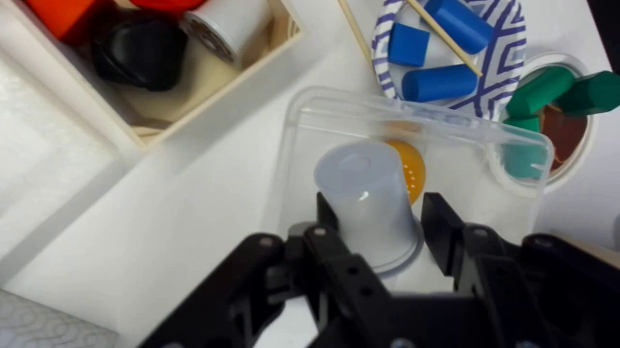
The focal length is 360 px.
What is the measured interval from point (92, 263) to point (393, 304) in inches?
11.37

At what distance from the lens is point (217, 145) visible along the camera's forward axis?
0.30 meters

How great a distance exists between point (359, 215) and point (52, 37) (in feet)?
0.70

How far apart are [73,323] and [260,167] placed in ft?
0.65

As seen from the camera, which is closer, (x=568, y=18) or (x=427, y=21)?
(x=427, y=21)

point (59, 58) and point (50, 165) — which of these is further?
point (50, 165)

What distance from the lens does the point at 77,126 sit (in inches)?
10.17

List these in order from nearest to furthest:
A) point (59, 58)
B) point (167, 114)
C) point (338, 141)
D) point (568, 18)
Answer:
point (59, 58)
point (167, 114)
point (338, 141)
point (568, 18)

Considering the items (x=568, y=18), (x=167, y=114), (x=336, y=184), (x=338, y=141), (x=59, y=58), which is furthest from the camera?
(x=568, y=18)

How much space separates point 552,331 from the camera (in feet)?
0.26

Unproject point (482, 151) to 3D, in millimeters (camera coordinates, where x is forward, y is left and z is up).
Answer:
(360, -171, 25)

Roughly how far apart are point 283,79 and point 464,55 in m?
0.17

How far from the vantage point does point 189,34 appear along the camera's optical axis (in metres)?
0.27

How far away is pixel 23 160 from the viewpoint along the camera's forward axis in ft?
0.84

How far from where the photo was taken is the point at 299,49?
0.30m

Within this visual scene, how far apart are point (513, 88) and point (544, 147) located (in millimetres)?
95

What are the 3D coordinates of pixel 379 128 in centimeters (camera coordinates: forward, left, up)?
(31.9, -6.0, 4.2)

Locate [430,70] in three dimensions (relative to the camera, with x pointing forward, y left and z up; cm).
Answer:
(31.6, -10.4, 9.4)

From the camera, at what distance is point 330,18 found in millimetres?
301

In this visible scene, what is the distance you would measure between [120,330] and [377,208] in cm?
27.9

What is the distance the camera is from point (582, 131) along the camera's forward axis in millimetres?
394

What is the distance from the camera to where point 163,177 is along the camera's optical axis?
290mm

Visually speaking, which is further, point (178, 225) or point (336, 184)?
point (178, 225)
